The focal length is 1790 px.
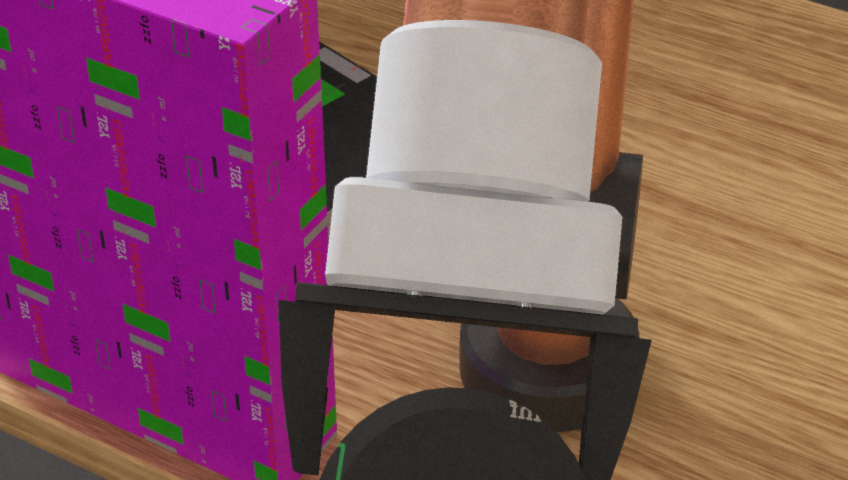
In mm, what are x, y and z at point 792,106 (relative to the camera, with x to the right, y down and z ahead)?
(251, -91, 1223)

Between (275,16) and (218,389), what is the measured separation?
0.745 feet

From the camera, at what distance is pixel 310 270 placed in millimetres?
891

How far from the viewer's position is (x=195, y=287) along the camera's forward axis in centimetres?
88.1

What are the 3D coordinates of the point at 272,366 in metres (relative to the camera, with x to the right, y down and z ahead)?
(-0.075, 0.063, 0.890)

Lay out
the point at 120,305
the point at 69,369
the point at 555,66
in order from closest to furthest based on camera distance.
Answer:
the point at 555,66 → the point at 120,305 → the point at 69,369

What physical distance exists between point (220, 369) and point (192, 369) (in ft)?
0.068

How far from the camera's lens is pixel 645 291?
3.539 feet

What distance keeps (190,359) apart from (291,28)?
0.207m

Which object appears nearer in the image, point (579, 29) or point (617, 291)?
point (579, 29)

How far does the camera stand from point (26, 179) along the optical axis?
0.903 metres

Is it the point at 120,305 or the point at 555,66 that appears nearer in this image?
the point at 555,66

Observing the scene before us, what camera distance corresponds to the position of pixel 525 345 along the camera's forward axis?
0.977 meters

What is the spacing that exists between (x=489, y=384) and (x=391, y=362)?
76 millimetres

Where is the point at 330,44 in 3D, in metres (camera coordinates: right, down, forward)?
(-0.067, -0.140, 1.281)

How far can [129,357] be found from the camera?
0.947 m

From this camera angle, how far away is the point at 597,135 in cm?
89.9

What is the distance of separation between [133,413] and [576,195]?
0.477m

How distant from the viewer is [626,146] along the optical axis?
1.189 m

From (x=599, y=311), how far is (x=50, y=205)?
42.8 centimetres

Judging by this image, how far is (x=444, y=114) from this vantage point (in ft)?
1.792

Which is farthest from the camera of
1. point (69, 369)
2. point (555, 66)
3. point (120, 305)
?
point (69, 369)
